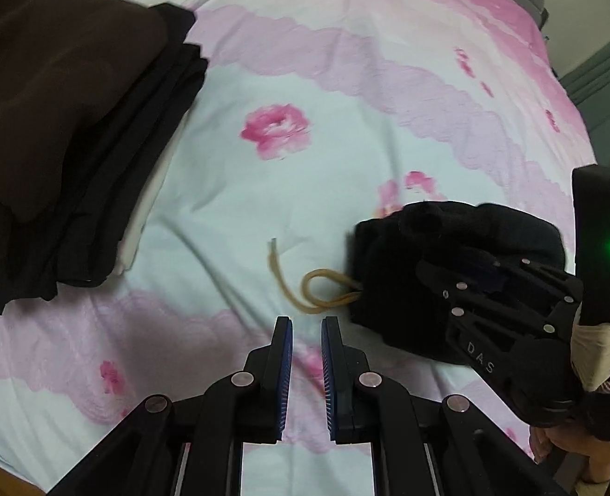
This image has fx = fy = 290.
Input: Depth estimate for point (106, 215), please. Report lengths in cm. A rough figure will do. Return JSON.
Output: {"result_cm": 15}
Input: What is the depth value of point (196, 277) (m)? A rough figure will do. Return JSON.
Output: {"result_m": 0.22}
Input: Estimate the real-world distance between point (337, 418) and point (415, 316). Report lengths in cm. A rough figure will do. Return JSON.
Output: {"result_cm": 17}
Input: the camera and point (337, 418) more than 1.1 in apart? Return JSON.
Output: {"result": true}
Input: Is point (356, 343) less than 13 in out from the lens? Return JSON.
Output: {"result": true}
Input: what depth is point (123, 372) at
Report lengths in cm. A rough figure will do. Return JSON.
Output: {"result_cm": 20}
